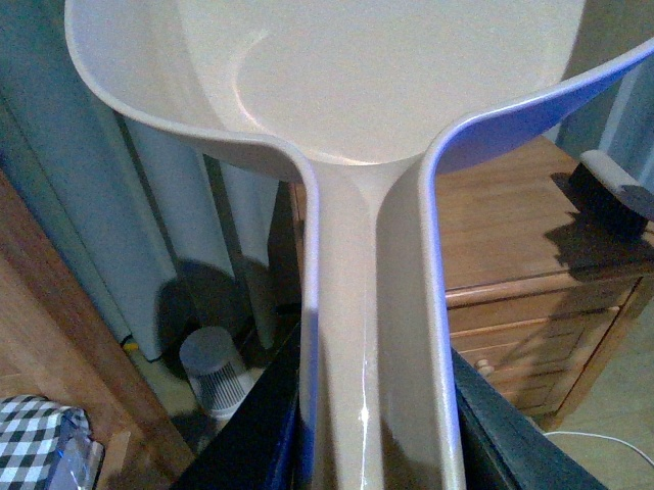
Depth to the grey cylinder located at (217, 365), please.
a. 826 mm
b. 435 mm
a.
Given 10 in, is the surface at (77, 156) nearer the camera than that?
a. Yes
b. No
b.
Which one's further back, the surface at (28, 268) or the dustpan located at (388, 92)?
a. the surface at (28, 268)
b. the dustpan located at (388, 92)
a.
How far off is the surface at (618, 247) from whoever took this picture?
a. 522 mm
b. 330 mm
a.
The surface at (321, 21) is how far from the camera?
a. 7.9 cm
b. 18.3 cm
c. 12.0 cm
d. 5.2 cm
b.
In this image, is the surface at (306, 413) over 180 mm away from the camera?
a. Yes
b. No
b.
